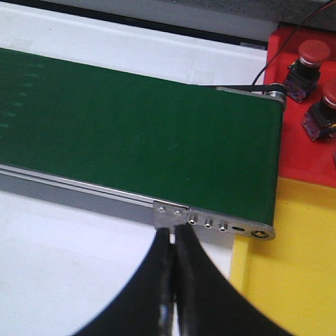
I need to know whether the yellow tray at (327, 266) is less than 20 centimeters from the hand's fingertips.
no
